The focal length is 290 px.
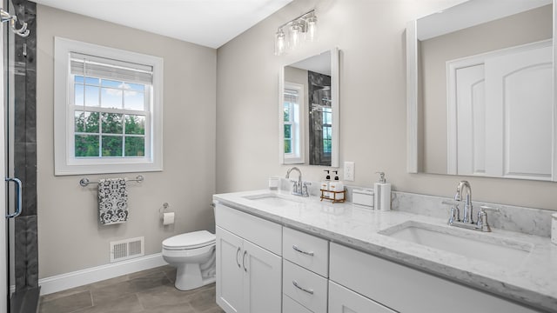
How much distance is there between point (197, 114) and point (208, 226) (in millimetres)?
1363

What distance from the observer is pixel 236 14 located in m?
2.66

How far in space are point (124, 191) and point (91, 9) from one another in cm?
170

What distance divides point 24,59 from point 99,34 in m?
0.66

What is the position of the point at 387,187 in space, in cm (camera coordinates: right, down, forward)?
(63, 18, 166)

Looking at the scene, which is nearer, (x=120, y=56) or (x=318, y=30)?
(x=318, y=30)

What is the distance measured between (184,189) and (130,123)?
913 millimetres

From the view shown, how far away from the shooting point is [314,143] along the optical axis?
7.30 ft

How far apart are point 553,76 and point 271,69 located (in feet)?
6.49

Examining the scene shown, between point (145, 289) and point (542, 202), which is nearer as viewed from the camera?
point (542, 202)

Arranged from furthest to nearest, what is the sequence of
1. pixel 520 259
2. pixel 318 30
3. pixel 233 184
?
pixel 233 184 → pixel 318 30 → pixel 520 259

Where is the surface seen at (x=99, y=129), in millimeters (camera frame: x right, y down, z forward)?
(-1790, -266, 2885)

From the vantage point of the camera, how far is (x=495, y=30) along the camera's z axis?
1.31 metres

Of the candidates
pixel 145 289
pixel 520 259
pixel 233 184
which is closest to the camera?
pixel 520 259

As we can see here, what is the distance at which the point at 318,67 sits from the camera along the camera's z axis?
86.0 inches

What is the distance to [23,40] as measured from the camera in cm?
238

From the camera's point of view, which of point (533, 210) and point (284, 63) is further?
point (284, 63)

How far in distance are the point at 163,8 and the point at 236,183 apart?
1821 millimetres

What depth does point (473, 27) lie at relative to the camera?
54.3 inches

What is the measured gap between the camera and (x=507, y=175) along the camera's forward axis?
1280 millimetres

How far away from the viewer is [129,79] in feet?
9.86

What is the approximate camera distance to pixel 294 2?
2.39 metres

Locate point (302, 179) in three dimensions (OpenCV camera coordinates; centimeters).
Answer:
(19, 19, 234)
